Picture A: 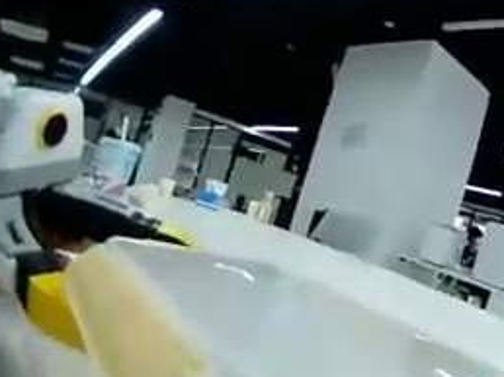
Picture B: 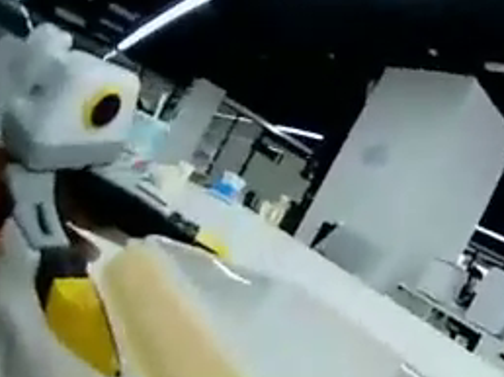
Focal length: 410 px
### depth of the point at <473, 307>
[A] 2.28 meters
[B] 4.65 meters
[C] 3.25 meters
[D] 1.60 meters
[A]

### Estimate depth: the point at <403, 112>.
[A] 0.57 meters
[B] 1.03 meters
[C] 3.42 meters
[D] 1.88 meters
[C]

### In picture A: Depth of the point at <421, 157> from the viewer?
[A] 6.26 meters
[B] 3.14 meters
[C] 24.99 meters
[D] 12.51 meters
[B]

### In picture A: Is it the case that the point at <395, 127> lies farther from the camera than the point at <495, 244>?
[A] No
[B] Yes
[B]

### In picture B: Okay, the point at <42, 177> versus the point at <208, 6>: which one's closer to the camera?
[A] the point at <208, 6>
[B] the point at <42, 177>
[B]

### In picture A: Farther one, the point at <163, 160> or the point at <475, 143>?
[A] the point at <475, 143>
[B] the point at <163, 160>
[B]

